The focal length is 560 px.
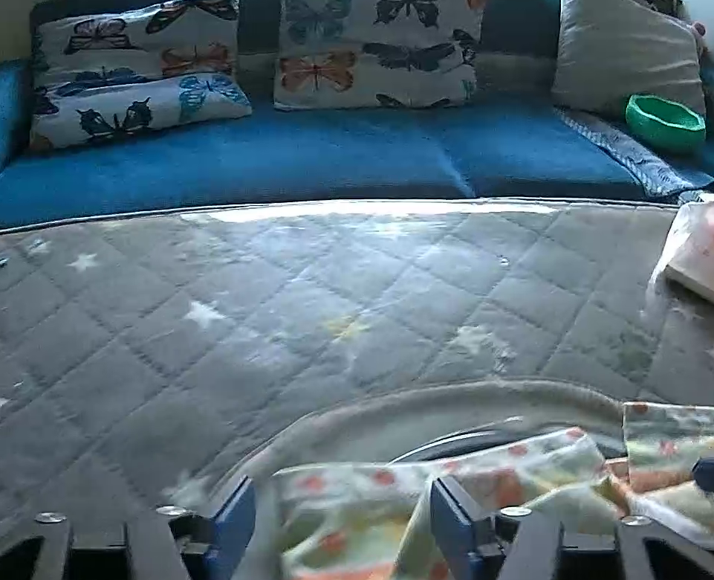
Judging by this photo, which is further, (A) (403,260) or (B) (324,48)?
(B) (324,48)

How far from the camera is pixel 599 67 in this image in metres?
1.604

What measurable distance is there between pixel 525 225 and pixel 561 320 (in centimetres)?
11.1

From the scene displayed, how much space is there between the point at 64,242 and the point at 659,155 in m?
1.558

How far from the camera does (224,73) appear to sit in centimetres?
148.5

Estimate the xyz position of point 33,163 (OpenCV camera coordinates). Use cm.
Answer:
(-80.7, -34.2, 120.6)

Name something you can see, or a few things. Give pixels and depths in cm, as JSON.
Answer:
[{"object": "green bowl", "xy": [664, 122], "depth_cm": 139.3}, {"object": "small patterned garment", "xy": [363, 538], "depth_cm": 22.0}, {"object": "grey quilted mattress", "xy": [118, 337], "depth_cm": 30.9}, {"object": "blue sofa", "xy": [341, 152], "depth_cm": 127.0}]

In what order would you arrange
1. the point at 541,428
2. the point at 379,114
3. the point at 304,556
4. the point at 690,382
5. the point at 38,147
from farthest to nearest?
the point at 379,114 → the point at 38,147 → the point at 690,382 → the point at 541,428 → the point at 304,556

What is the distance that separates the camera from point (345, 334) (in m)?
0.321

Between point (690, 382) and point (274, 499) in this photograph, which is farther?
point (690, 382)

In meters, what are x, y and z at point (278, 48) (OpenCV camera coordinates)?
(-0.226, -0.719, 1.527)

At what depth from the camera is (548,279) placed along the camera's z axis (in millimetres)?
375

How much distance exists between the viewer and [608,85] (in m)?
1.613

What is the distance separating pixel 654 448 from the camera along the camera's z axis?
0.262 meters

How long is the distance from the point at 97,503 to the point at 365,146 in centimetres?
117.7

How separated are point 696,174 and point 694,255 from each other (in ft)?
4.082

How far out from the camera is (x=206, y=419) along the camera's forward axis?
26.6 cm

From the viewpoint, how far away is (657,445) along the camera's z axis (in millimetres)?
265
